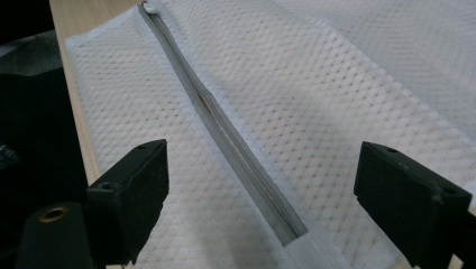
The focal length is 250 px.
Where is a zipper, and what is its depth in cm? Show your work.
Position in the image: (225, 127)
Edge pixels: (207, 128), (226, 116)
Apparent size = √((226 - 207)² + (128 - 116)²) = 22 px
True size ≈ 1.6 cm
Depth = focal length × true size / apparent size = 250 × 1.6 / 22 = 18.2 cm
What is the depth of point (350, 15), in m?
0.215
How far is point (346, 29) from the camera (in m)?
0.204
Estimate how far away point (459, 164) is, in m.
0.144
